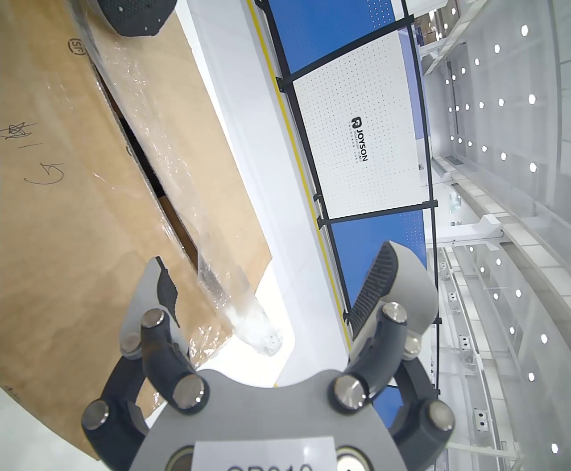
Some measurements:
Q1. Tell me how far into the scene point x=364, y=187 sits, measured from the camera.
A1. 222.1 cm

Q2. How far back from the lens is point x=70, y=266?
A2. 12.6 cm

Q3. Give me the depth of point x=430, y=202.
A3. 200.2 cm

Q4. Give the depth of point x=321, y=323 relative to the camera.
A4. 227.9 cm

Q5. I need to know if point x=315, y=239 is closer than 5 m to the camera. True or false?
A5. True

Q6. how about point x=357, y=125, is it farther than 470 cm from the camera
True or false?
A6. False

